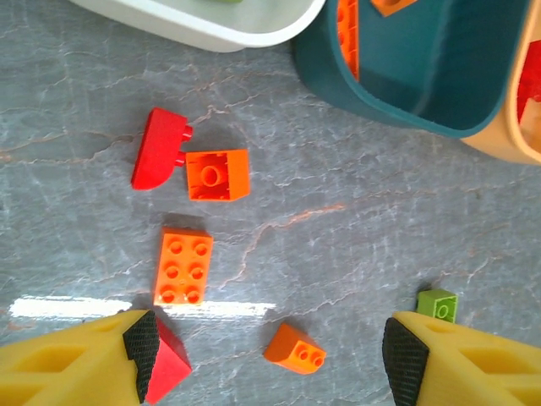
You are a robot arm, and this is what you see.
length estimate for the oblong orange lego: 4.8 centimetres
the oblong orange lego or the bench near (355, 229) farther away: The bench
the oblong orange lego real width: 3.2 centimetres
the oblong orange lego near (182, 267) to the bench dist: 15.5 centimetres
